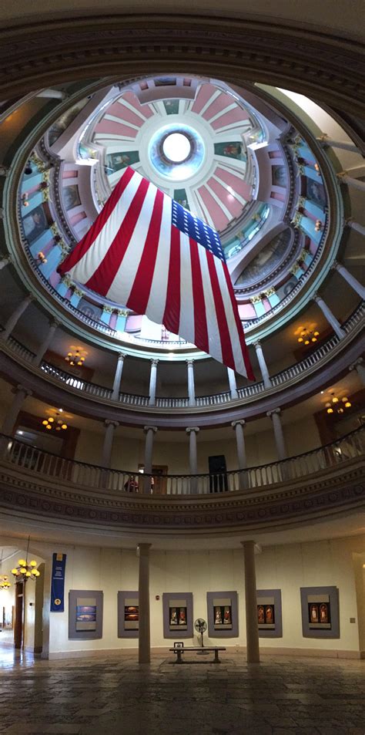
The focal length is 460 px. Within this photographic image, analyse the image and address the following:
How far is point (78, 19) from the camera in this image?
3672 mm

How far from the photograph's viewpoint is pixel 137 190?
485 inches

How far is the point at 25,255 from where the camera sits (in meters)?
16.4

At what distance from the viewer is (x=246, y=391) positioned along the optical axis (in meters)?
19.8

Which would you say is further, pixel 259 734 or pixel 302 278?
pixel 302 278

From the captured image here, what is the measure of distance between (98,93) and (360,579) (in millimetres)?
18123

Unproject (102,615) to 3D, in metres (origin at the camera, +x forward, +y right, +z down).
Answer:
(17.81, -3.07, 9.51)

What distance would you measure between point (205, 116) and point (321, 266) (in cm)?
1191

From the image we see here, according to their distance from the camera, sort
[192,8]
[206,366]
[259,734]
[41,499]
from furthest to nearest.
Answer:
[206,366]
[41,499]
[259,734]
[192,8]

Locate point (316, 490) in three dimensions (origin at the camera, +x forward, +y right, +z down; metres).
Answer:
(14.17, 4.09, 3.77)

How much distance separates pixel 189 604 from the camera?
18531 mm

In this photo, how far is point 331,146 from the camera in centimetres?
1356

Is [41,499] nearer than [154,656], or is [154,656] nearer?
[41,499]

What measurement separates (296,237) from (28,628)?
64.6 ft

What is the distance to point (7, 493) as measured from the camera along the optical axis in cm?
1310

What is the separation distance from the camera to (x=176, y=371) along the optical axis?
22.1m

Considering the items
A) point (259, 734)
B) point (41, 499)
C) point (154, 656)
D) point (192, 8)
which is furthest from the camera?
point (154, 656)

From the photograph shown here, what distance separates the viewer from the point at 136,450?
70.4ft

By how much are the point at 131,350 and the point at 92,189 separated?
7.62 metres

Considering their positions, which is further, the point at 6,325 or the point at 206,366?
the point at 206,366

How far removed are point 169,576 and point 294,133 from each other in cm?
1747

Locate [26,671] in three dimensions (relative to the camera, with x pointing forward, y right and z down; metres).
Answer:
(12.50, -4.21, 8.19)

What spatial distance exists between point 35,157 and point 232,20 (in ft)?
46.0
